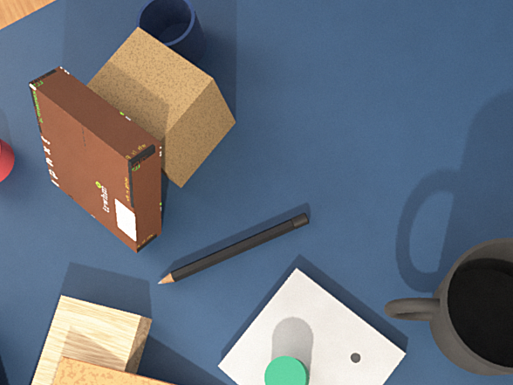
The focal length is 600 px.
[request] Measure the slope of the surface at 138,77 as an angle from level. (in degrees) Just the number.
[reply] 0
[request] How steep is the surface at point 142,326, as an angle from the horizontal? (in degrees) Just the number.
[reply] 90
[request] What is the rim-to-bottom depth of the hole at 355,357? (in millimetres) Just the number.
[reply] 8
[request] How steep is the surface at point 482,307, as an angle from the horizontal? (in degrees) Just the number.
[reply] 0
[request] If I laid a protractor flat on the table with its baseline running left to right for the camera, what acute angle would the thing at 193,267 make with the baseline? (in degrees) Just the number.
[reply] 22
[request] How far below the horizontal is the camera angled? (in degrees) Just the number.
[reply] 69
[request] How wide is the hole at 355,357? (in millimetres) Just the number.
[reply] 8
